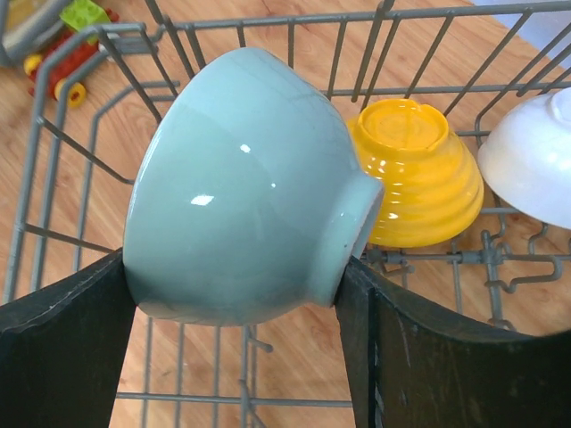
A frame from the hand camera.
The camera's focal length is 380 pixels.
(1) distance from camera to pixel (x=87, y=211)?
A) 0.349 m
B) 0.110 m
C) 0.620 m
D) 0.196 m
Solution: A
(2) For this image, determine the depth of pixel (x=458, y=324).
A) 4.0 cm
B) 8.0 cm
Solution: B
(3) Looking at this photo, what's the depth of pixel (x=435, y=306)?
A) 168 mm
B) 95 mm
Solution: B
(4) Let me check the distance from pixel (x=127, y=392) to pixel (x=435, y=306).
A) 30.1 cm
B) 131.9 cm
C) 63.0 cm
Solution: A
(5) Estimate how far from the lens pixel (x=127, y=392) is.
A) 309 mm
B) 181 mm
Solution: A
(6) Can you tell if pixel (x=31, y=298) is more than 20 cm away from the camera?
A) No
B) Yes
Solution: A
